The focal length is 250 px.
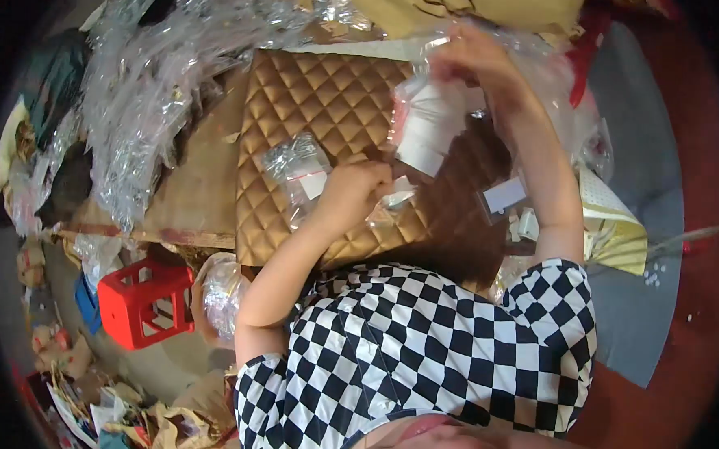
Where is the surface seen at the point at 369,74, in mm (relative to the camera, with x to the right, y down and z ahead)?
(17, -280, 408)

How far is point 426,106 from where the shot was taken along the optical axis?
0.395 metres

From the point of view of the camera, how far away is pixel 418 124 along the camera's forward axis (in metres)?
0.398

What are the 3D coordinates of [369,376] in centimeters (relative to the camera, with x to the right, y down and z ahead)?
(1.0, 16.0, 22.7)

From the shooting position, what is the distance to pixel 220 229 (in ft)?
1.390

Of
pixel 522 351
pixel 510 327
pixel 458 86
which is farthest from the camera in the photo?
pixel 458 86

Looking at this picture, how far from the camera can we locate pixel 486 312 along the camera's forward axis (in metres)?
0.241

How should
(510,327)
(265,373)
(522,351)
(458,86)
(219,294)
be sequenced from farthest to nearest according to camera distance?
(219,294)
(458,86)
(265,373)
(510,327)
(522,351)

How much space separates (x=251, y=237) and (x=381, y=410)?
0.352m

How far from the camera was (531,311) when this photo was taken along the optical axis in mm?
207

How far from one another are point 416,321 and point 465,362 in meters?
0.077

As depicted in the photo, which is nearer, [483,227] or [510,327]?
[510,327]

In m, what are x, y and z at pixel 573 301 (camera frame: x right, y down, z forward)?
(0.220, 0.078, 0.177)

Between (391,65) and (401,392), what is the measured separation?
509mm

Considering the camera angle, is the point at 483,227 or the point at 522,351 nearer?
the point at 522,351

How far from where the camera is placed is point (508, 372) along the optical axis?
16.6cm

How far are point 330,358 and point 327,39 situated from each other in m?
0.573

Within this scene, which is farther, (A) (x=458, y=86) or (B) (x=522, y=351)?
(A) (x=458, y=86)

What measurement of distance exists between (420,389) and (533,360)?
10.9cm

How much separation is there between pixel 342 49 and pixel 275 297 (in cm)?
45.8

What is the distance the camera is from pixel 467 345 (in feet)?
0.698

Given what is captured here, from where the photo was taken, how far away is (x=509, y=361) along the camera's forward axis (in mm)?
176

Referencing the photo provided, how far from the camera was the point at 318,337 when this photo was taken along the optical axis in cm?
29.3
